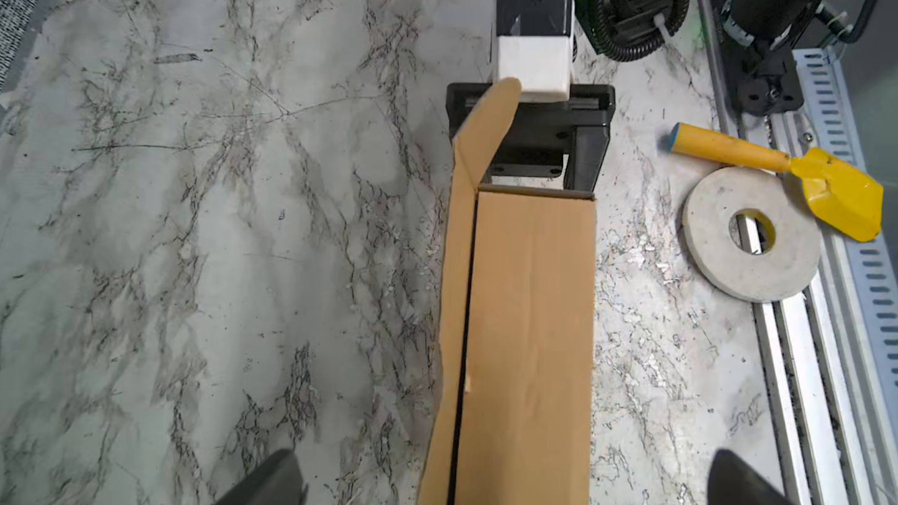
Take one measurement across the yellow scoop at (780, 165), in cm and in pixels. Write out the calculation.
Real size: about 17.7 cm
Endpoints: (702, 128), (881, 214)
Size in pixels = sqrt((881 - 702)^2 + (214 - 128)^2) = 199 px
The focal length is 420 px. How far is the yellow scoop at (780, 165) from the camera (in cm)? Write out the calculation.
Depth = focal length * real size / size in pixels = 420 * 17.7 / 199 = 37.4 cm
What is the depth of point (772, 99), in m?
0.415
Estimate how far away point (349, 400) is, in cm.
33.4
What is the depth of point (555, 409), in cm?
15.5
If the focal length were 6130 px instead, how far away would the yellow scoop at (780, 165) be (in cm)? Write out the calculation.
Depth = focal length * real size / size in pixels = 6130 * 17.7 / 199 = 545.2 cm
